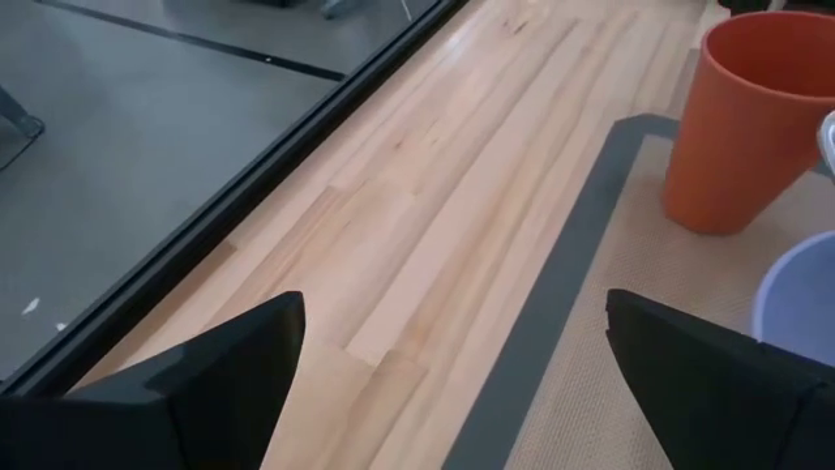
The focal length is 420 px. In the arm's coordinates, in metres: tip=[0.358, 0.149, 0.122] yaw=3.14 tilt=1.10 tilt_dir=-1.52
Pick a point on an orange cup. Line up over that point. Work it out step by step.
Orange cup: at (761, 99)
Going straight down, the gripper lands at: (469, 458)
Gap right in the image ≈ 0.143 m
Gap up in the image ≈ 0.115 m
Image right, in the arm's axes = (cos(yaw), sin(yaw)) = (cos(3.14), sin(3.14)) = (-1.000, 0.002)
Image up, in the arm's axes = (-sin(yaw), cos(yaw)) = (-0.002, -1.000)
Move = gap right × image right + gap up × image up = 0.143 × (-1.000, 0.002) + 0.115 × (-0.002, -1.000) = (-0.143, -0.115) m
Target = tip + move = (0.358, 0.149) + (-0.143, -0.115) = (0.215, 0.034) m
Length of the move = √((-0.143)² + (-0.115)²) = 0.184 m
Lined up before the move (within 0.02 m)? 0.184 ≥ 0.02, so no
